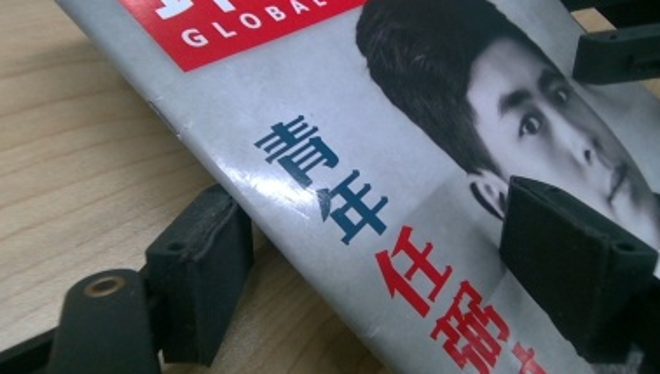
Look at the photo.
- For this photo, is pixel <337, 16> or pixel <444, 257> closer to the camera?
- Pixel <444, 257>.
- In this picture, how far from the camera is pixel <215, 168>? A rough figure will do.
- Approx. 8 cm.
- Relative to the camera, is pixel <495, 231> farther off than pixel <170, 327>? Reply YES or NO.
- YES.
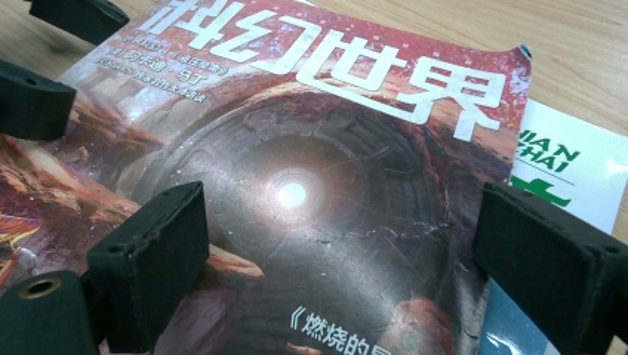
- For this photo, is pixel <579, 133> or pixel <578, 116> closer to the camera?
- Pixel <579, 133>.
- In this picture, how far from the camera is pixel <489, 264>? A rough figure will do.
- Approx. 8 cm.
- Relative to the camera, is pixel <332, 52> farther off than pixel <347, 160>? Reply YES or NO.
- YES.
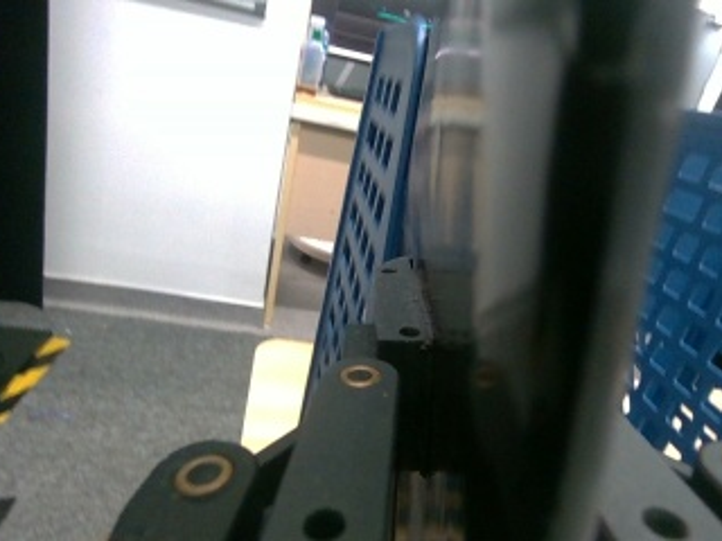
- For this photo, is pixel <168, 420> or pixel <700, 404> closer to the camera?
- Pixel <700, 404>.
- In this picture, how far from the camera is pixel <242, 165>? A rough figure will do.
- Approx. 140 cm.
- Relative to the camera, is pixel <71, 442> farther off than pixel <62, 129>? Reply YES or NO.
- NO.
